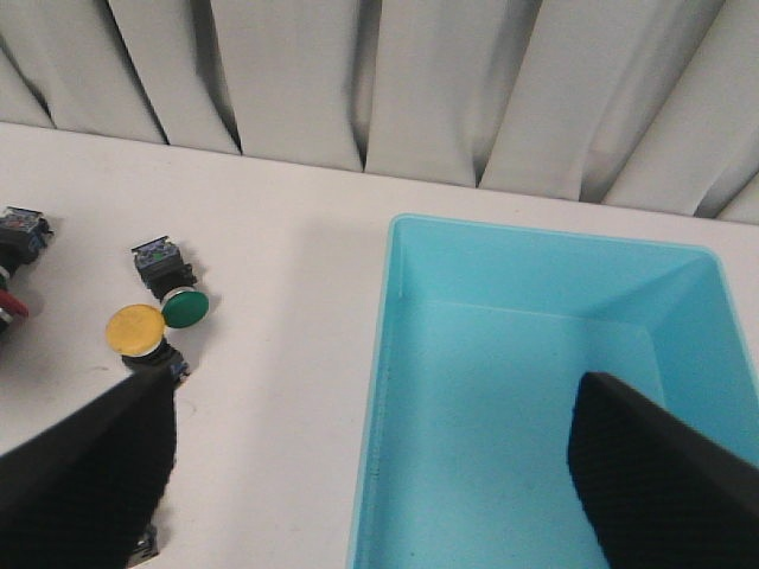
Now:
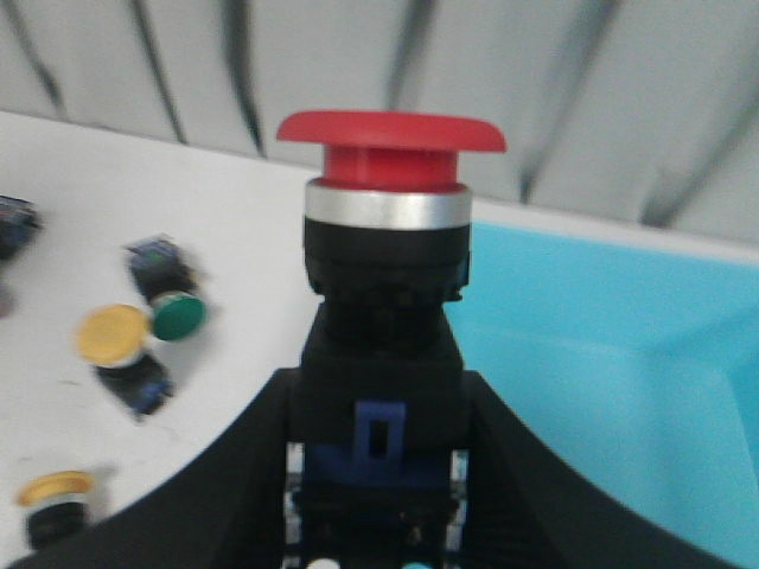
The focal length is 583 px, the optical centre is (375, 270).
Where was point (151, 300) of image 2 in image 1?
[160, 295]
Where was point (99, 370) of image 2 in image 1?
[123, 357]
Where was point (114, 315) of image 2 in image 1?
[138, 315]
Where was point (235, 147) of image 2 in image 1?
[214, 147]
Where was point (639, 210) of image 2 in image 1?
[577, 190]
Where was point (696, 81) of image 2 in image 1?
[615, 85]
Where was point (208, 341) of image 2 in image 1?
[214, 328]
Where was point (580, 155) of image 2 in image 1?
[524, 146]
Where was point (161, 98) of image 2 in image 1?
[147, 107]
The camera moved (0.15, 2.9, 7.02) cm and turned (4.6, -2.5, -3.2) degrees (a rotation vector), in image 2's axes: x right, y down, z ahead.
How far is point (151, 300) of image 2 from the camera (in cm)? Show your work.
In image 1: (160, 295)
Lens distortion: small
With the camera's turn undone = (160, 295) rotated by (-4.6, 2.5, 3.2) degrees = (185, 330)
Parallax in x = 185 - 151 = 34 px
Pixels from centre = 185 - 375 = -190 px
Depth = (focal length × move right - pixels from centre × move ahead) / parallax = (583 × 0.15 - (-190) × 7.02) / 34 = (87.45 - (-1333.8)) / 34 = 1421.25 / 34 = 41.8 cm
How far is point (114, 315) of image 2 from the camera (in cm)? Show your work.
In image 1: (138, 315)
Lens distortion: small
With the camera's turn undone = (138, 315) rotated by (-4.6, 2.5, 3.2) degrees = (162, 349)
Parallax in x = 162 - 114 = 48 px
Pixels from centre = 162 - 375 = -213 px
Depth = (focal length × move right - pixels from centre × move ahead) / parallax = (583 × 0.15 - (-213) × 7.02) / 48 = (87.45 - (-1495.26)) / 48 = 1582.71 / 48 = 33.0 cm
